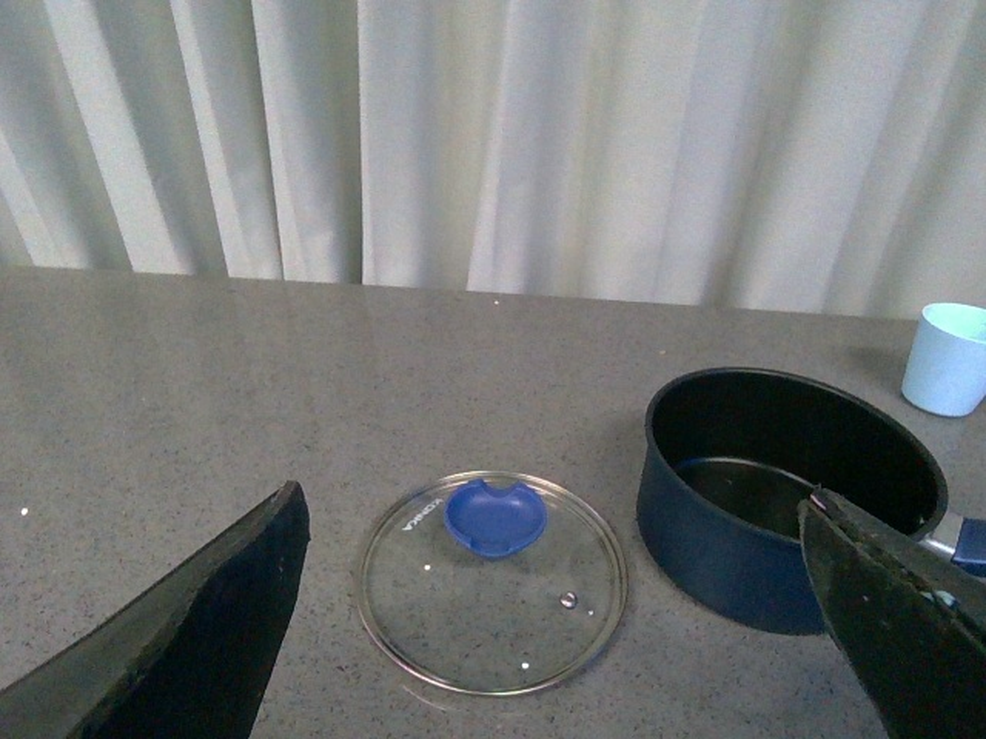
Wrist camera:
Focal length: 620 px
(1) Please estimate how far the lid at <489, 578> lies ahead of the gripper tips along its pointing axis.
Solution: ~19.2 centimetres
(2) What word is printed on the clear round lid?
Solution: The word KONKA is printed on it in white letters.
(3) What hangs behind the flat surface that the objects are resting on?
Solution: A pale, whitish curtain with vertical folds hangs behind it.
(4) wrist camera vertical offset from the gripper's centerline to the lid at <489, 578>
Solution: Down 23.0 centimetres
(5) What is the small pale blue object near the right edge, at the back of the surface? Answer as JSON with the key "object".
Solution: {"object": "cup"}
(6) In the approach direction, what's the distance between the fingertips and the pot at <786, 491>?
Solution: ~27.4 centimetres
